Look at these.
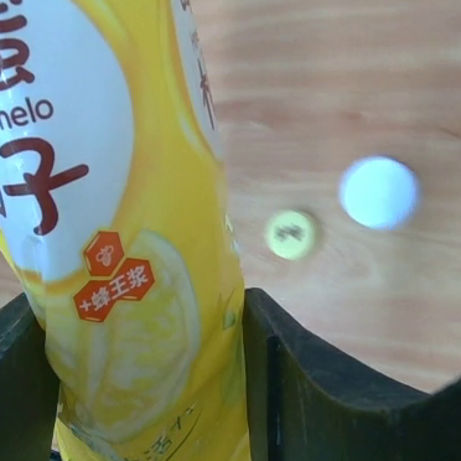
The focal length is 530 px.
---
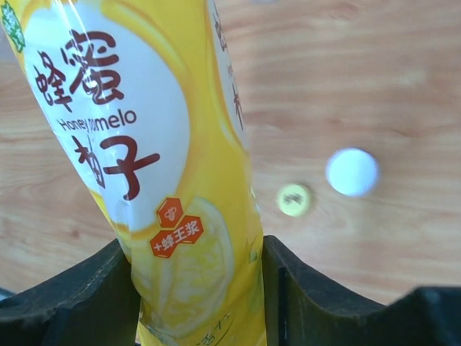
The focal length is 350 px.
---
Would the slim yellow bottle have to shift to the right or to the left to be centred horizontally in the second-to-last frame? right
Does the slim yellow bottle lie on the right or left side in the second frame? left
